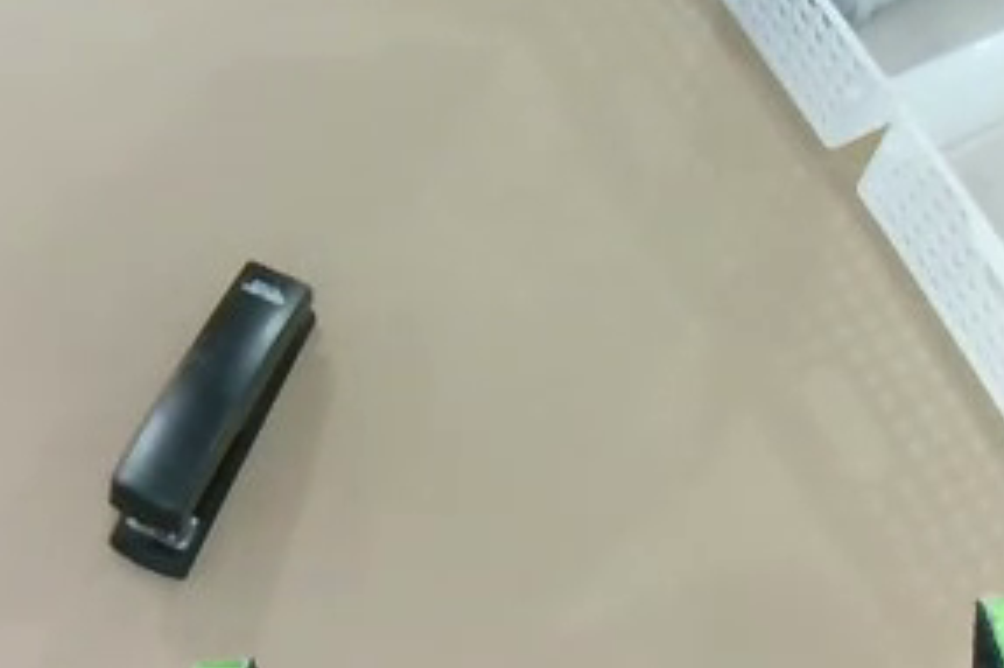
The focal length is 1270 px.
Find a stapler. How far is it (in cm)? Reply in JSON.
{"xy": [211, 417], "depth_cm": 43.4}
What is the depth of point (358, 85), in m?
0.560
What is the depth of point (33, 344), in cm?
48.9
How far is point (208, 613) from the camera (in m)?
0.458
